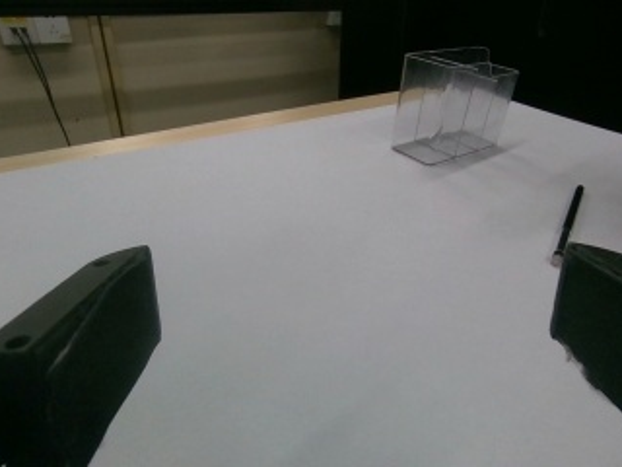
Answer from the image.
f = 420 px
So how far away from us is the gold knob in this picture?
I can't spot any gold knob.
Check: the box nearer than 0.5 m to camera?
Yes.
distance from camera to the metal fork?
I don't see the metal fork anywhere in the frame.
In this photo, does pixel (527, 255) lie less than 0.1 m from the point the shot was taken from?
No.
